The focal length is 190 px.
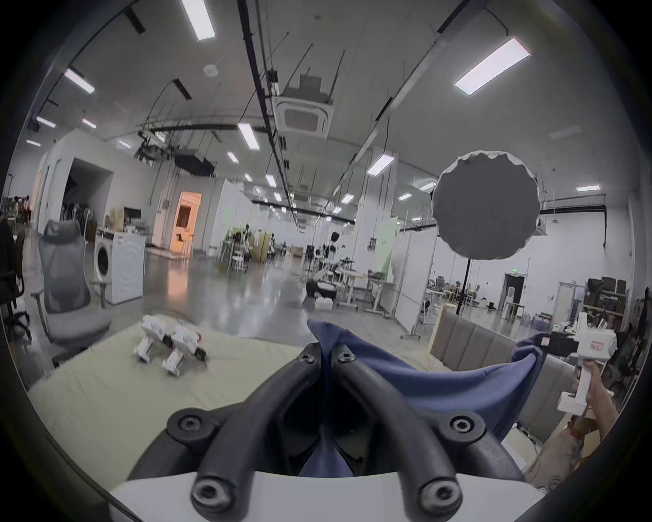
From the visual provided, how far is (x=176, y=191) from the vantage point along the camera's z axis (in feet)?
18.25

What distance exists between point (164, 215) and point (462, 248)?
8.21m

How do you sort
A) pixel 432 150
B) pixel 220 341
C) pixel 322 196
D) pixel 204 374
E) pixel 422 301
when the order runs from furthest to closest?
1. pixel 322 196
2. pixel 432 150
3. pixel 422 301
4. pixel 220 341
5. pixel 204 374

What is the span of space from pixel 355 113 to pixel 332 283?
4774mm

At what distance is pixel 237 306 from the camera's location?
2.78 m

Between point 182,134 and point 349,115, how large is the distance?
19.392ft

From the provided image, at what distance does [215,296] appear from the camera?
290.4 centimetres

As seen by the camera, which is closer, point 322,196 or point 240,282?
point 240,282

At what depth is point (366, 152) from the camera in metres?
5.99

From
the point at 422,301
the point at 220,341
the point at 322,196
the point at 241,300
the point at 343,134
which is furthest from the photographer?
the point at 322,196

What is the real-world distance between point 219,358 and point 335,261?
370.6 cm

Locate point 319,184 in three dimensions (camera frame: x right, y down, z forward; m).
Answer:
(-0.313, -3.338, 7.960)

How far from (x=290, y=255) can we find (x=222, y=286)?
150.72 inches

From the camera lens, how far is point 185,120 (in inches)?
179.49

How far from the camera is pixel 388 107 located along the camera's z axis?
3013 millimetres

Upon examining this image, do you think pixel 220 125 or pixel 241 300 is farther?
pixel 220 125

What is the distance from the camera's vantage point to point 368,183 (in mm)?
6181

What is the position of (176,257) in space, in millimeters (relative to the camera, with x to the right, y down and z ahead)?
(-4641, -123, 4804)

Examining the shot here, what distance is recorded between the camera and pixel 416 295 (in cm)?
294.9

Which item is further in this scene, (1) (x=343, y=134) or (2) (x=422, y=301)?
(1) (x=343, y=134)

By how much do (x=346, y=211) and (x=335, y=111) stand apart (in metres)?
3.90

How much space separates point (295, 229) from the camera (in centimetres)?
739.1

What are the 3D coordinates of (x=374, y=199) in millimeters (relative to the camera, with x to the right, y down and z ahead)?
(1630, -2080, 6186)
